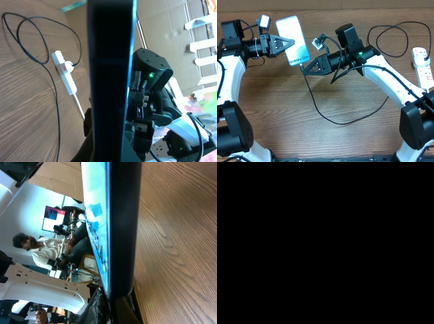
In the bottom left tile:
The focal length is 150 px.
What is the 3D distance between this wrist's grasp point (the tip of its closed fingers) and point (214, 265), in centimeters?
25.3

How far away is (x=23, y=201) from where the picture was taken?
11.270ft

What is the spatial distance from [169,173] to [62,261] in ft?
5.22

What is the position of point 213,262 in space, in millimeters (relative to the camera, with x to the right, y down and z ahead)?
(193, 35, 263)

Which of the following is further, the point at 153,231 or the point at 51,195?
the point at 51,195

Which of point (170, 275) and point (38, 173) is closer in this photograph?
point (170, 275)

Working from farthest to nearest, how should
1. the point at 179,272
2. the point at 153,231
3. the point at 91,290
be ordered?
the point at 153,231 > the point at 91,290 > the point at 179,272

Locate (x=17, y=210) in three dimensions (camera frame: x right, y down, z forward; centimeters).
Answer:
(-209.2, -76.9, 342.3)

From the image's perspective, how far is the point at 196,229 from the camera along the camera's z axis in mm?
311

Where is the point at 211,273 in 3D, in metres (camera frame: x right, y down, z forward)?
(0.189, 0.057, 0.262)

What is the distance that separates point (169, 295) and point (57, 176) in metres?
0.69

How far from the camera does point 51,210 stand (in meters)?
2.79

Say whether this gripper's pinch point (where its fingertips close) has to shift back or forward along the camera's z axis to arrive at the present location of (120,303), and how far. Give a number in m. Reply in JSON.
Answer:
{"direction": "back", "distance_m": 0.024}

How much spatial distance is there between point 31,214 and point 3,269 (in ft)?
11.99

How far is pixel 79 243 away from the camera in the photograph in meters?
1.85

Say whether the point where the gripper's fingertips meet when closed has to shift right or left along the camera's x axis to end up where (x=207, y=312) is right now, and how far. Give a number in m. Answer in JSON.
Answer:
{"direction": "right", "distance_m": 0.173}

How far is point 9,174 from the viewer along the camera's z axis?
7.47 inches

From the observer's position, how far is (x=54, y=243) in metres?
2.04

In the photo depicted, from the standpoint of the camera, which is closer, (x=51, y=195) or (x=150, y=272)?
(x=150, y=272)

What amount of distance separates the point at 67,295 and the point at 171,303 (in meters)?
0.24

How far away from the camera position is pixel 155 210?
0.46m

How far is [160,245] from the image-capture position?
1.324 feet

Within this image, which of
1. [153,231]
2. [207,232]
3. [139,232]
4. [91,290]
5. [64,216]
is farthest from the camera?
[64,216]

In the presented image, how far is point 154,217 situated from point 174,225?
97 millimetres

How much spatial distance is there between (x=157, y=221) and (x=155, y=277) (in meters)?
0.17

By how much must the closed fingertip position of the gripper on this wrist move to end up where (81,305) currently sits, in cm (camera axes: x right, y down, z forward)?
(-7.0, 12.3, 27.2)

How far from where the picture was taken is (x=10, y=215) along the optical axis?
339.8 centimetres
